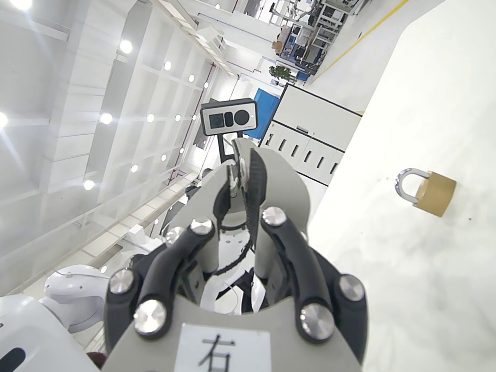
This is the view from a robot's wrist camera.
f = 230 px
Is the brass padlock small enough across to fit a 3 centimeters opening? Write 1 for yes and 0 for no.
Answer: 0
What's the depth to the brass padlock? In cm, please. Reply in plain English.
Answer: The brass padlock sits 24.3 centimeters from the camera.
